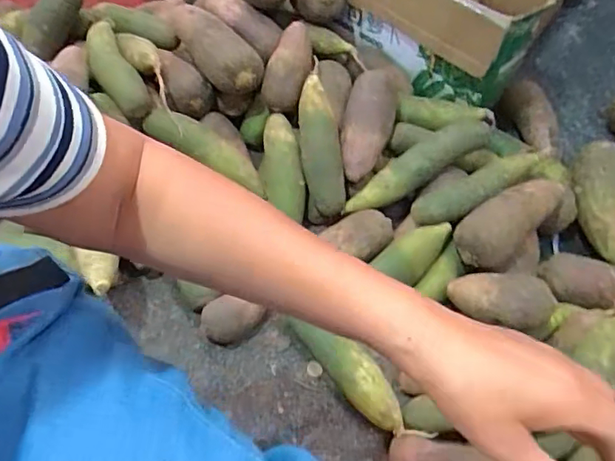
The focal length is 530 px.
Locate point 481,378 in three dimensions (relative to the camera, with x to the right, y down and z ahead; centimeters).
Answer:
(8.9, 7.6, 27.1)

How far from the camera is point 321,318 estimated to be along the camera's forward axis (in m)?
0.30

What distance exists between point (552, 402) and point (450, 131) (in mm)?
581

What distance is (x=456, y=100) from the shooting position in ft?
2.83

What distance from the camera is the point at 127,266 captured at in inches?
31.28

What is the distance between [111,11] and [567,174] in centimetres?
78.2

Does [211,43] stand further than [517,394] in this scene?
Yes

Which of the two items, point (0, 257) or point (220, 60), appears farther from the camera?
point (220, 60)

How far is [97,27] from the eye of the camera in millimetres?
847

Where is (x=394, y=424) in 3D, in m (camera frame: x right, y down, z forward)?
(0.104, 0.233, 0.635)

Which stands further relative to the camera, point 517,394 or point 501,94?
point 501,94

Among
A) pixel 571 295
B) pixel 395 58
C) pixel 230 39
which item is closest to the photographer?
pixel 571 295

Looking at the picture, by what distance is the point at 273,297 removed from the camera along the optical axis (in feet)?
1.01

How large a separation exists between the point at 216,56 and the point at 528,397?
26.94 inches

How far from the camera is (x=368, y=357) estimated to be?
2.174 feet

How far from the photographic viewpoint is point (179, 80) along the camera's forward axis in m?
0.83

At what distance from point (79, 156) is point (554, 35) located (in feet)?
3.51

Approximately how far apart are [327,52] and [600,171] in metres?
0.46

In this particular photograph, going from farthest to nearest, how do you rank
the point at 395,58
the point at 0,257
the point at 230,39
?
the point at 395,58 > the point at 230,39 > the point at 0,257

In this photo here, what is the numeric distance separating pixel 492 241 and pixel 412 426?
9.80 inches

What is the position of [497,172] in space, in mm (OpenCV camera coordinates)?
(270, -82, 751)

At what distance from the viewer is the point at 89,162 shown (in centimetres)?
26.9

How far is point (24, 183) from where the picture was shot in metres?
0.25
